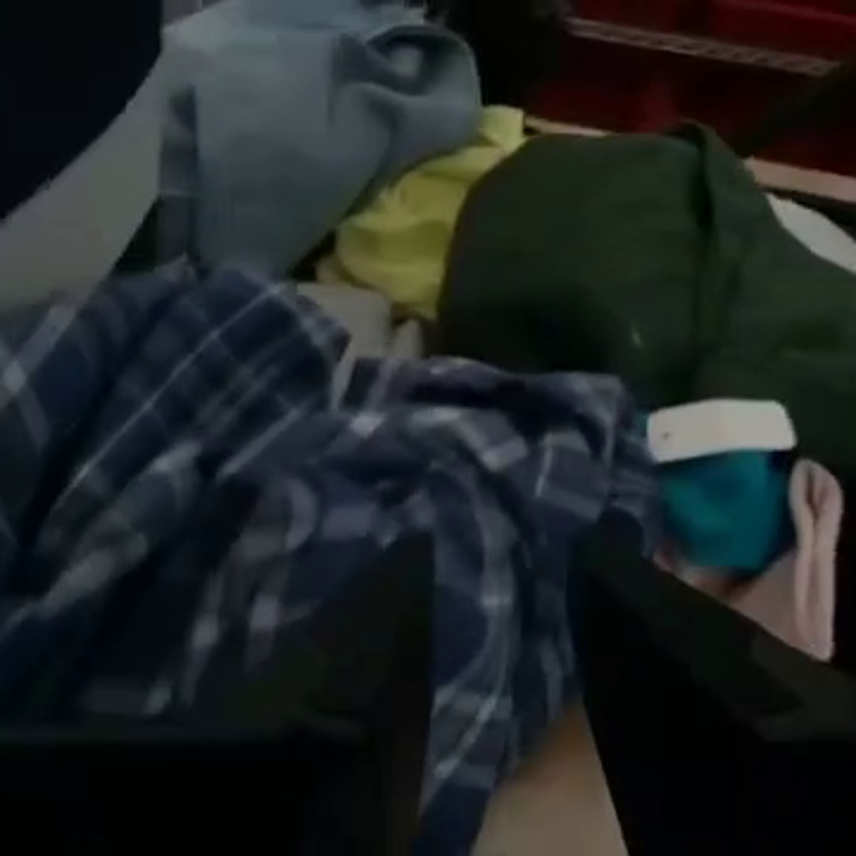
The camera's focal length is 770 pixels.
Prompt: The grey garment located at (322, 84) or the tag located at (712, 426): which is closer to the fingertips of the gripper?
Response: tag

Prompt: Would moving the gripper ahead by 57 millimetres carry its fingertips past the pale pink garment located at (788, 595)? Return a boolean.
Response: False

Prompt: State whether the grey garment located at (322, 84) lies to the right or left of the pale pink garment located at (788, 595) as seen in the image.
Response: left

Prompt: In the image, does the tag located at (712, 426) appear up or down from the pale pink garment located at (788, 595)?
Response: up

